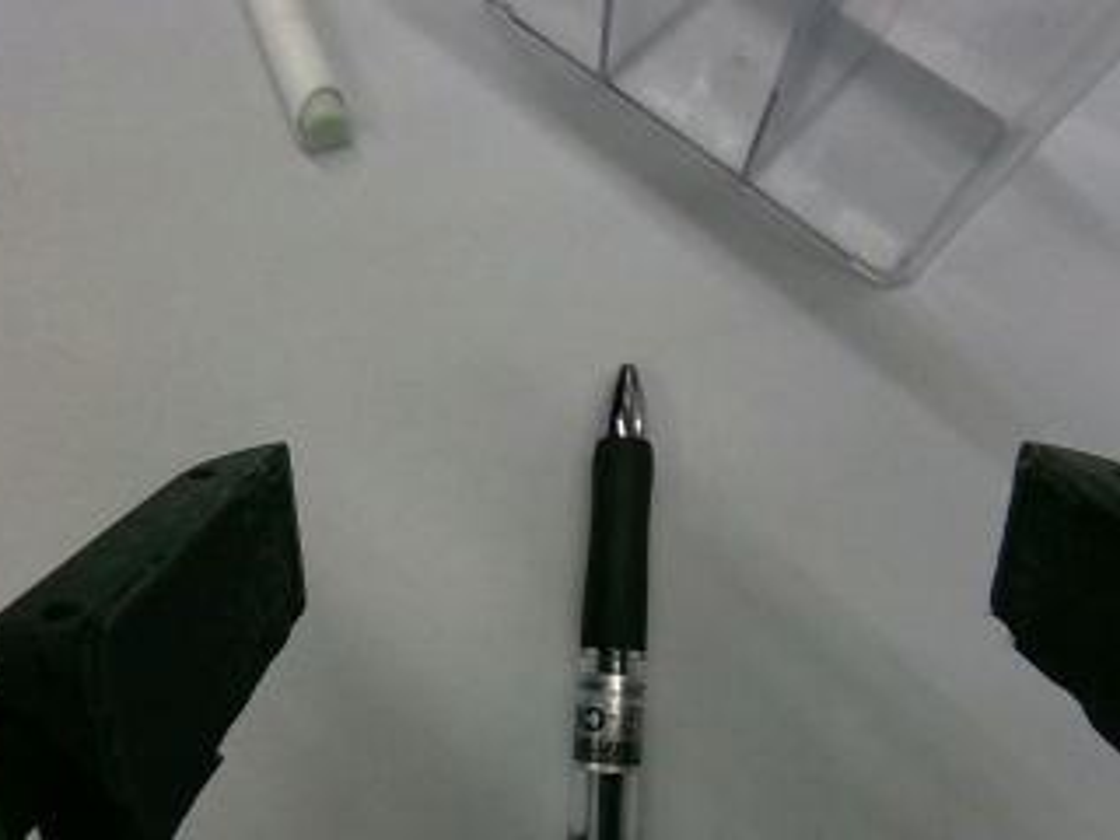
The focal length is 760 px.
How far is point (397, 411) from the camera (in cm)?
15.3
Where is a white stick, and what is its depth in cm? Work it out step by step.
Pixel: (295, 61)
Opposite edges: (273, 83), (325, 62)
Apparent size = √((325 - 273)² + (83 - 62)²) = 56 px
Physical size ≈ 1.3 cm
Depth = focal length · physical size / apparent size = 760 · 1.3 / 56 = 17.6 cm
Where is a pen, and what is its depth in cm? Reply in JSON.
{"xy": [617, 579], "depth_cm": 13.5}
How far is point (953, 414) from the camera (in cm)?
15.7
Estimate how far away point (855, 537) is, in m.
0.15
